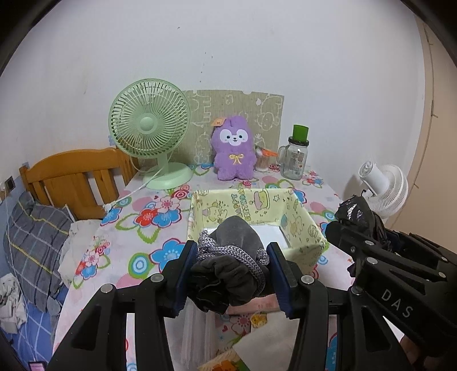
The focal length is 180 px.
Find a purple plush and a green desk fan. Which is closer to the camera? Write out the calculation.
Purple plush: pixel (232, 148), depth ≈ 53.3 cm
Green desk fan: pixel (148, 128), depth ≈ 36.1 cm
Compare the depths: 36.1 < 53.3
Answer: green desk fan
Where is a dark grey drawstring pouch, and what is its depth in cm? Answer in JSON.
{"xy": [237, 237], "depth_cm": 10.9}
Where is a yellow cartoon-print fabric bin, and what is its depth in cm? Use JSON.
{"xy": [302, 219], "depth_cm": 28.4}
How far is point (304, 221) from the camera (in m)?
0.278
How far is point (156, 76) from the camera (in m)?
0.464
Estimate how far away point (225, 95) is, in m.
0.536
